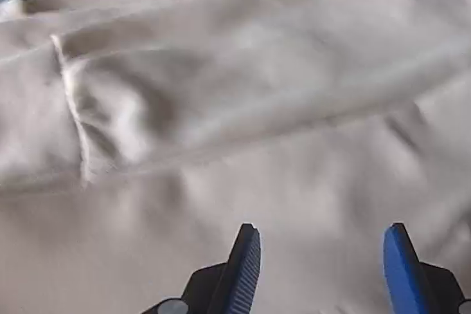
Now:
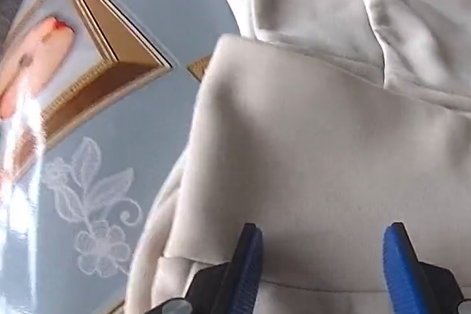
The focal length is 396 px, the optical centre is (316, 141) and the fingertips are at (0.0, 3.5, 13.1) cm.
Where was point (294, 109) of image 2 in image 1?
out of view
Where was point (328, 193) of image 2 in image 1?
out of view
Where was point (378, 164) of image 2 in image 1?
[73, 269]
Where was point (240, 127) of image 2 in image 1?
out of view
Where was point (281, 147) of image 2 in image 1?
out of view
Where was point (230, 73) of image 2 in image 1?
out of view
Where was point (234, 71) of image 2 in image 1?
out of view
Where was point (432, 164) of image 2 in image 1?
[132, 244]
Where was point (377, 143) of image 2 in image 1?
[65, 250]
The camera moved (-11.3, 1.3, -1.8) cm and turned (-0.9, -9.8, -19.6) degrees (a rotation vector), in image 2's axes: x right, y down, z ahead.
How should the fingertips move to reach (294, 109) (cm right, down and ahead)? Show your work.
Match in image 1: out of view, so can't triangulate
Depth ≈ 15.2 cm
Right of the camera = (x - centre x) · depth / focal length = (294 - 316) · 15.2 / 396 = -0.8 cm
Down from the camera = (y - centre y) · depth / focal length = (109 - 141) · 15.2 / 396 = -1.2 cm
From the fingertips = (right, down, depth) - fingertips = (-0.8, -1.2, 15.2) - (0.0, 3.5, 13.1) = (-0.8, -4.7, 2.1) cm
Is that point where the fingertips would close? no
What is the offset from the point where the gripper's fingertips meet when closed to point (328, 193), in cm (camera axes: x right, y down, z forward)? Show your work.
Match in image 1: out of view, so can't triangulate
Depth ≈ 14.8 cm
Right of the camera = (x - centre x) · depth / focal length = (328 - 316) · 14.8 / 396 = 0.4 cm
Down from the camera = (y - centre y) · depth / focal length = (193 - 141) · 14.8 / 396 = 1.9 cm
From the fingertips = (right, down, depth) - fingertips = (0.4, 1.9, 14.8) - (0.0, 3.5, 13.1) = (0.4, -1.6, 1.7) cm
Is that point where the fingertips would close? no
